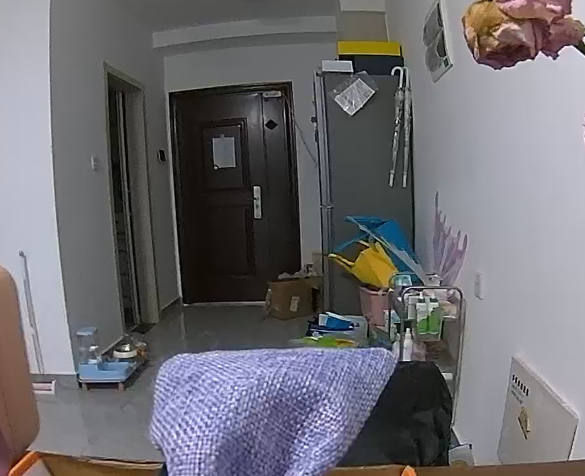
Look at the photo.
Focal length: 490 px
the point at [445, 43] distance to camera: 1.91 meters.
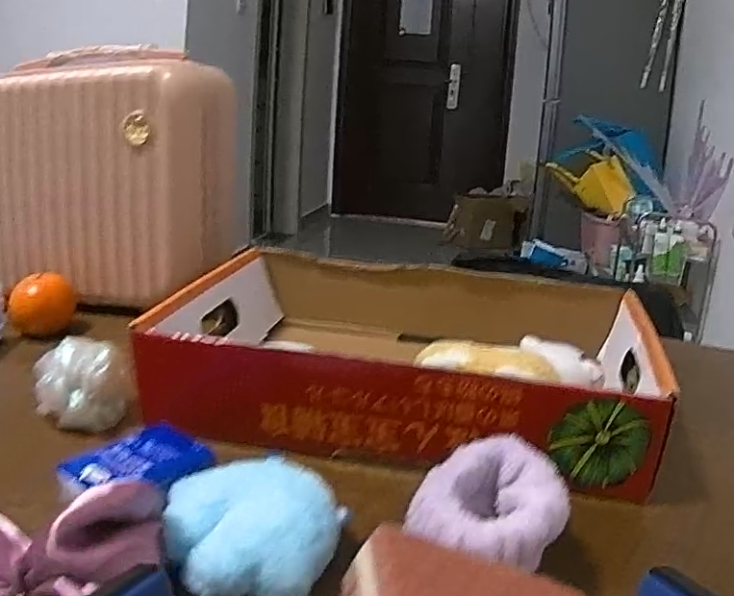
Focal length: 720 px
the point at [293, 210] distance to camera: 4.19 meters.
